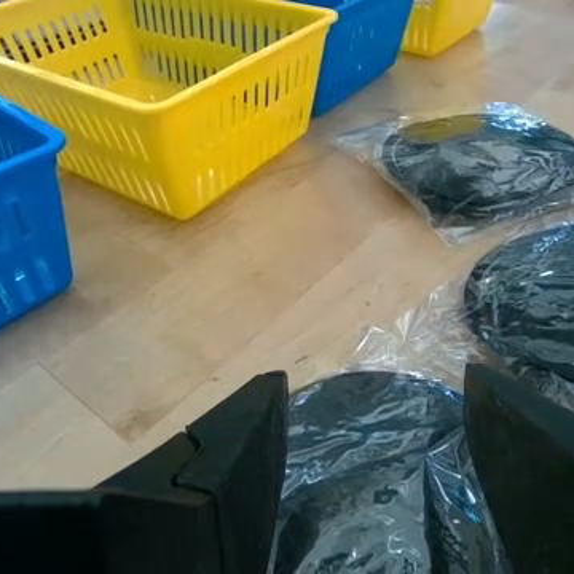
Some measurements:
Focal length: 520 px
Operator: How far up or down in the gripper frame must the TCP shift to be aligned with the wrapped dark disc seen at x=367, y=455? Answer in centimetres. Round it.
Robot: down by 3 cm
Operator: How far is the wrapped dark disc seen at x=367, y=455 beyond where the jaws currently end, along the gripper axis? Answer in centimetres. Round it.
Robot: 1 cm
